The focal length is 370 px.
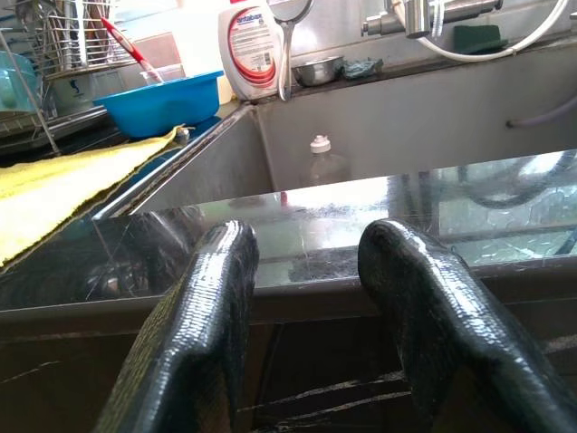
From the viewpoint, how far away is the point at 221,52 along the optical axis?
0.55 metres

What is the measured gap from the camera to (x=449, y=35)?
1.747 feet

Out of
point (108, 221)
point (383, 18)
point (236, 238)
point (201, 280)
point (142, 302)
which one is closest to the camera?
point (201, 280)

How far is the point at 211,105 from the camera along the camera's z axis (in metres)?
0.48

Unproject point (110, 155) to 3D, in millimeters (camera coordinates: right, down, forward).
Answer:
(-184, -63, 378)

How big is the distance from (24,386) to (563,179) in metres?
0.24

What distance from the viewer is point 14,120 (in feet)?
1.60

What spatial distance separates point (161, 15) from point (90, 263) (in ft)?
1.91

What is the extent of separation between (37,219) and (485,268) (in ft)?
0.82

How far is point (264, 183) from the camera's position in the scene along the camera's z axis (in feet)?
1.87

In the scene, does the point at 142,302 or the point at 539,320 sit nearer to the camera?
the point at 539,320

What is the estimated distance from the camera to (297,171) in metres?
0.61

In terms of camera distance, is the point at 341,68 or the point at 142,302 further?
the point at 341,68

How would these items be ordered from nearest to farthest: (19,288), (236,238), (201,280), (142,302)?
(201,280) < (236,238) < (142,302) < (19,288)

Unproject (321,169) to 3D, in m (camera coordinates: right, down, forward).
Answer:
(0.048, -0.069, 0.532)

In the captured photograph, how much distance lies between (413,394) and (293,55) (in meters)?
0.58

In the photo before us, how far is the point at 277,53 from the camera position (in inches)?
21.65

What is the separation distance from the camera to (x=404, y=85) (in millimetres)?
533

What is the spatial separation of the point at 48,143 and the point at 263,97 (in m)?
0.32

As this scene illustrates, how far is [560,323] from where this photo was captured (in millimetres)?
108

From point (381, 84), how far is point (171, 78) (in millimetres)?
342

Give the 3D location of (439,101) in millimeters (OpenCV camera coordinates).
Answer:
(224, -171, 536)

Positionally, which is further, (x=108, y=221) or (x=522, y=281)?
(x=108, y=221)
